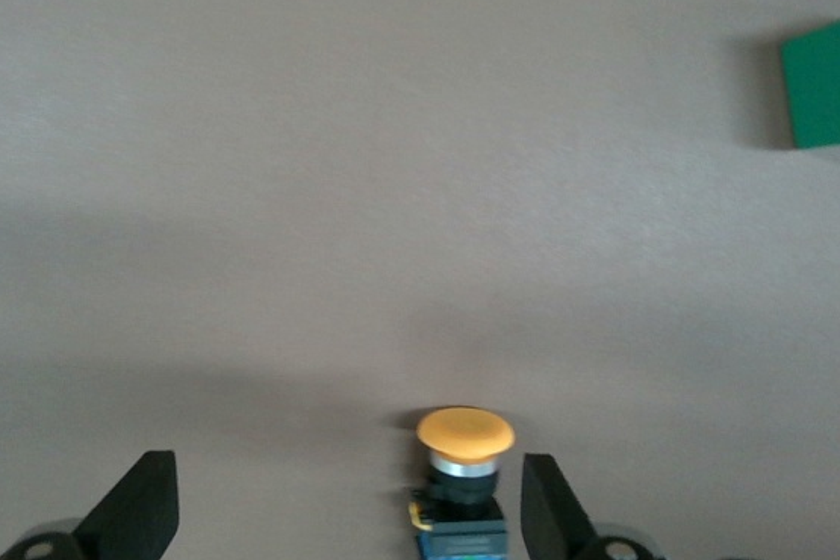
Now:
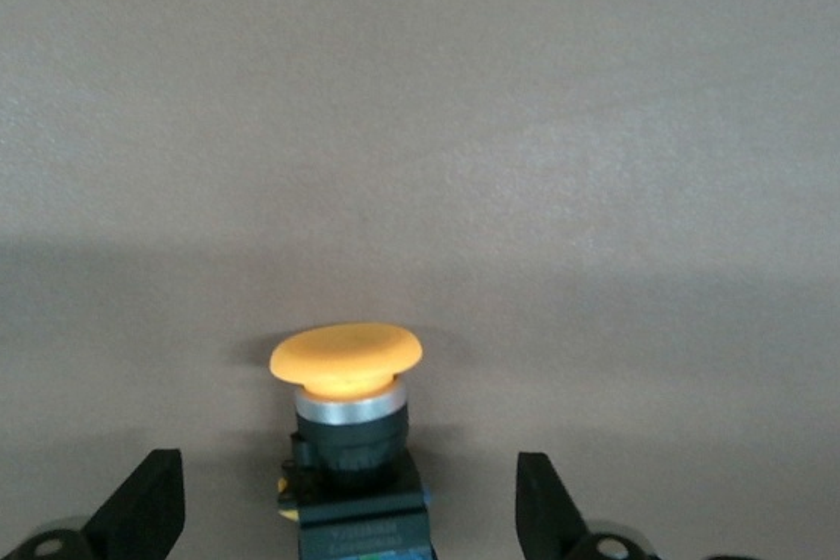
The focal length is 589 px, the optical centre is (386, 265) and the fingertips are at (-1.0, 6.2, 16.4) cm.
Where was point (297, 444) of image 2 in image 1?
[431, 484]
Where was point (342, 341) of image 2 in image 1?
[465, 424]
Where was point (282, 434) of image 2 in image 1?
[424, 476]
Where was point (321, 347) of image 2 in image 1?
[451, 426]
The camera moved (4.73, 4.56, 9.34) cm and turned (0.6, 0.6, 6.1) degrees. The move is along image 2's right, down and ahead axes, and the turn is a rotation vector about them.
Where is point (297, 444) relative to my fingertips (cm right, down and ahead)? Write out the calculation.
In image 1: (431, 484)
Lens distortion: small
With the camera's turn undone = (431, 484) rotated by (-0.6, -0.6, -6.1) degrees = (448, 485)
Parallax in x = 448 − 297 = 151 px
Pixels from centre = 448 − 386 = 62 px
Depth = (focal length × move right − pixels from centre × move ahead) ÷ parallax = (589 × 4.73 − 62 × 9.34) ÷ 151 = (2785.97 − 579.08) ÷ 151 = 2206.89 ÷ 151 = 14.6 cm
Right of the camera = (x − centre x) × depth ÷ focal length = (297 − 386) × 14.6 ÷ 589 = -2.2 cm
Down from the camera = (y − centre y) × depth ÷ focal length = (444 − 265) × 14.6 ÷ 589 = 4.4 cm
From the fingertips = (right, down, depth) − fingertips = (-2.2, 4.4, 14.6) − (-1.0, 6.2, 16.4) = (-1.2, -1.8, -1.8) cm
Between the fingers? no
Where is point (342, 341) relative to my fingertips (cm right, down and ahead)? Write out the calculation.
In image 1: (465, 424)
Lens distortion: small
With the camera's turn undone = (465, 424) rotated by (-0.6, -0.6, -6.1) degrees = (476, 421)
Parallax in x = 476 − 342 = 134 px
Pixels from centre = 476 − 386 = 90 px
Depth = (focal length × move right − pixels from centre × move ahead) ÷ parallax = (589 × 4.73 − 90 × 9.34) ÷ 134 = (2785.97 − 840.6) ÷ 134 = 1945.37 ÷ 134 = 14.5 cm
Right of the camera = (x − centre x) × depth ÷ focal length = (342 − 386) × 14.5 ÷ 589 = -1.1 cm
Down from the camera = (y − centre y) × depth ÷ focal length = (341 − 265) × 14.5 ÷ 589 = 1.9 cm
From the fingertips = (right, down, depth) − fingertips = (-1.1, 1.9, 14.5) − (-1.0, 6.2, 16.4) = (-0.1, -4.3, -1.9) cm
Between the fingers? no
